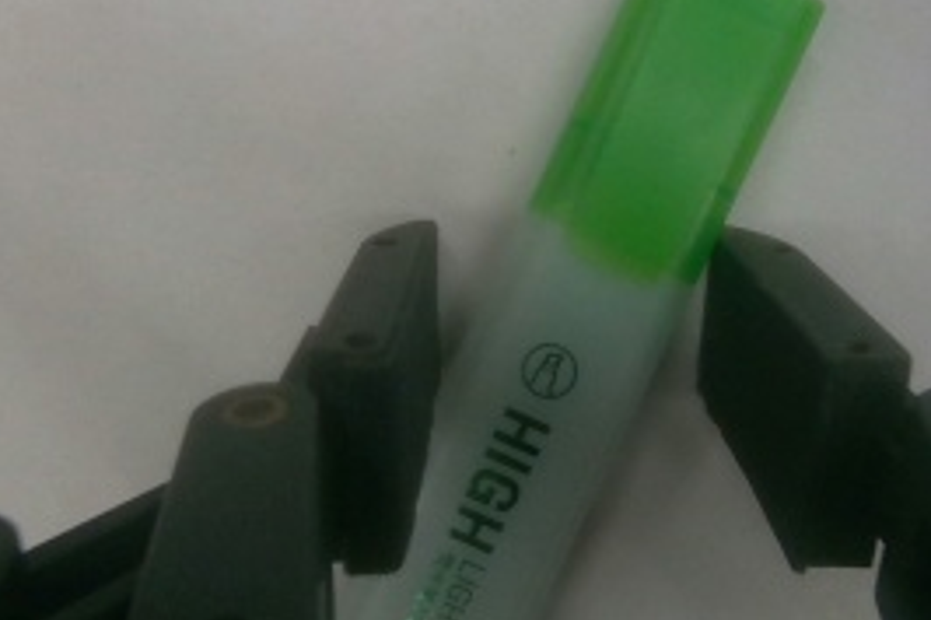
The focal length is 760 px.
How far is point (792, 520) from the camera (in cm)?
7.3
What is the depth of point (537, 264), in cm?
9.8
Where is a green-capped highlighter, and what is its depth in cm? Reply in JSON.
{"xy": [712, 29], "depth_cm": 9.5}
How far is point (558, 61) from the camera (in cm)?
10.8
